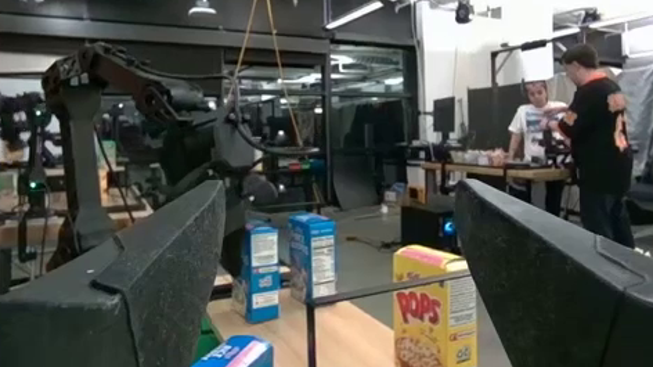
Moving sideways at a steady speed, the yellow box at column 436, row 308 would exit the picture slowest by heading which way, left or right?
(a) right
(b) left
(b) left
If an object at the centre and the yellow box at column 436, row 308 were listed from left to right, would the yellow box at column 436, row 308 be listed after or before the centre object?
(a) before
(b) after
(b) after
